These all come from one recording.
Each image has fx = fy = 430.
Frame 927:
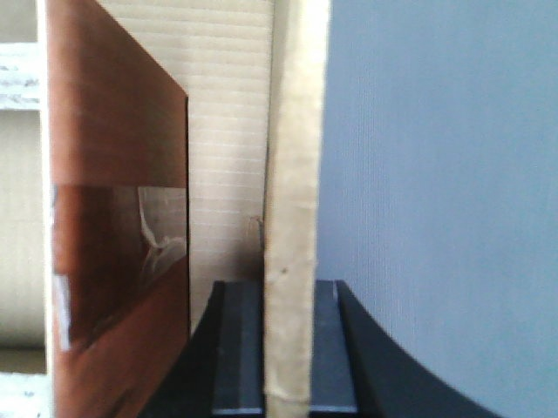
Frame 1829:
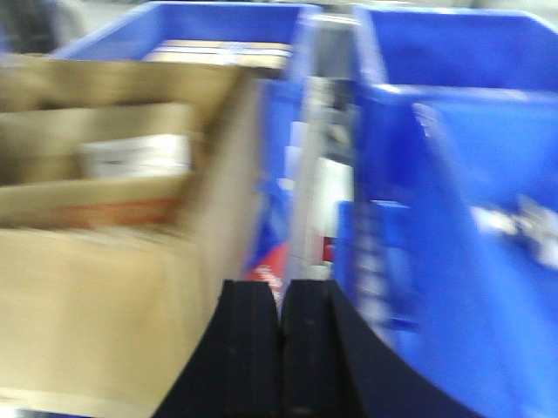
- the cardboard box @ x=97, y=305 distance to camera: 24.2 centimetres
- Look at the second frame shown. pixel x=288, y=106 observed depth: 49.9 centimetres
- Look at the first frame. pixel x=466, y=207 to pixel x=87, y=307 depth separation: 28.2 centimetres
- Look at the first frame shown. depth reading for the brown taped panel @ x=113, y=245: 12.0 centimetres
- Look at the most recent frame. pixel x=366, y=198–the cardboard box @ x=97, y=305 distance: 42.2 centimetres
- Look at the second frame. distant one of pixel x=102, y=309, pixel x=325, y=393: pixel x=102, y=309
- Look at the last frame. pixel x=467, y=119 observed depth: 45.6 centimetres
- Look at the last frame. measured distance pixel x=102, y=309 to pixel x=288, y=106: 32.5 centimetres
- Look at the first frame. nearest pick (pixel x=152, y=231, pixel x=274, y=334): pixel x=274, y=334
